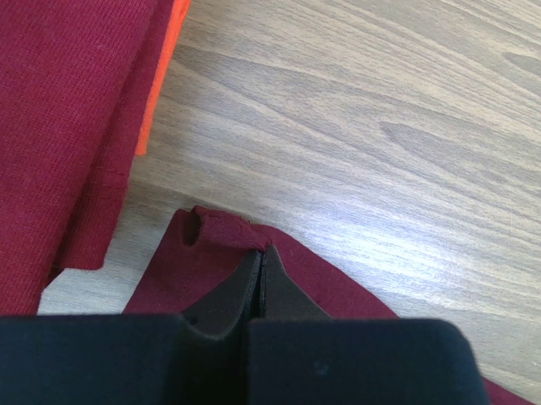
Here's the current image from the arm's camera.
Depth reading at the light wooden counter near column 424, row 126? 209 millimetres
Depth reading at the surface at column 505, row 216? 221 millimetres
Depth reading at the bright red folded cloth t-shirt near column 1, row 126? 74 millimetres
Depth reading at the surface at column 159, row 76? 171 millimetres
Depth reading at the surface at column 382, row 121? 204 millimetres
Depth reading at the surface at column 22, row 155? 75 millimetres
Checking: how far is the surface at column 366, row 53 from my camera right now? 201 millimetres
